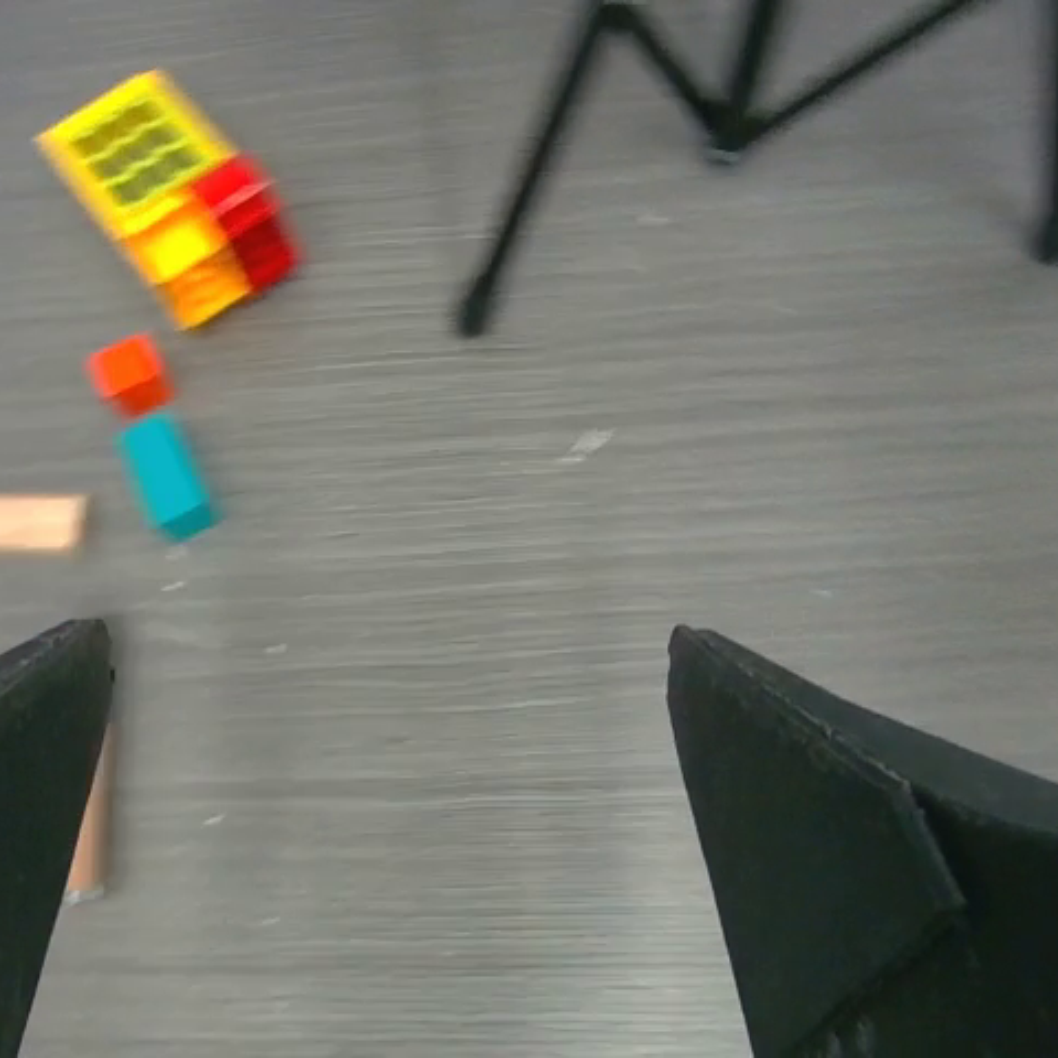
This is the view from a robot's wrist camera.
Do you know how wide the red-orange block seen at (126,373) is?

Approximately 1.3 inches

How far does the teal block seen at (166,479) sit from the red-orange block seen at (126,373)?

Approximately 2.3 inches

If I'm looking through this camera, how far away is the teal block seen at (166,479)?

Approximately 16.1 inches

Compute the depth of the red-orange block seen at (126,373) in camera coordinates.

Approximately 16.9 inches

